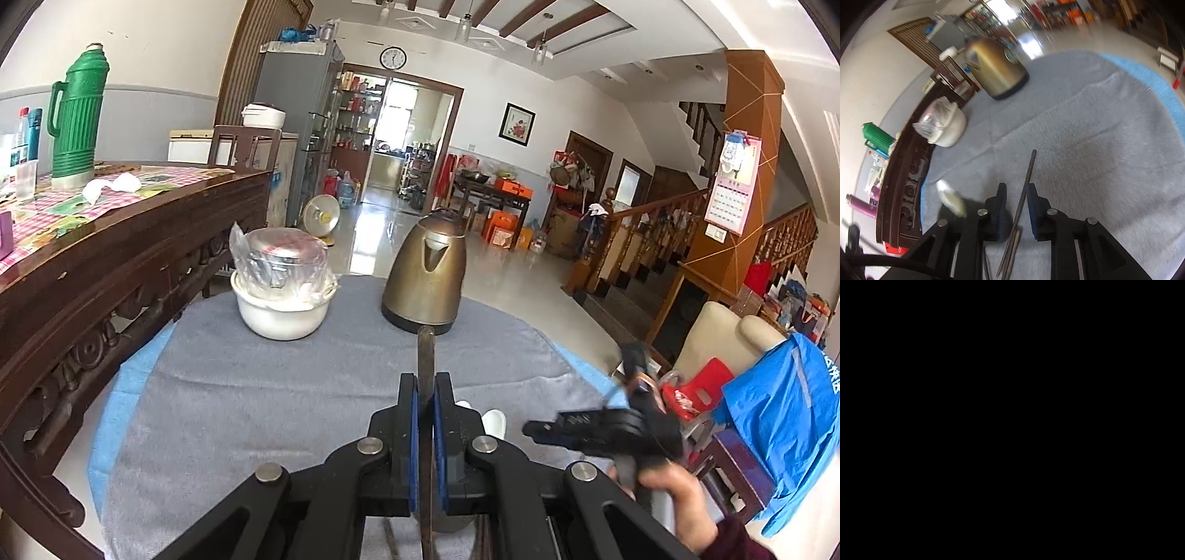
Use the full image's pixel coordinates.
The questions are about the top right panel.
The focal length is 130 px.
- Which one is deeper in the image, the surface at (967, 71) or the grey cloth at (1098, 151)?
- The surface at (967, 71)
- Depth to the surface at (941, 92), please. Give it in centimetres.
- Approx. 70.8 centimetres
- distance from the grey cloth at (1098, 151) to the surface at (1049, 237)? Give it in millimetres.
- Approx. 167 millimetres
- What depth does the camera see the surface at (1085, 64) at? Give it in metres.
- Approx. 0.279 metres
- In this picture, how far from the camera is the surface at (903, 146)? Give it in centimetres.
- Approx. 46.0 centimetres
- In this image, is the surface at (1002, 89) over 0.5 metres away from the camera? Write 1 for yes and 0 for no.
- 0
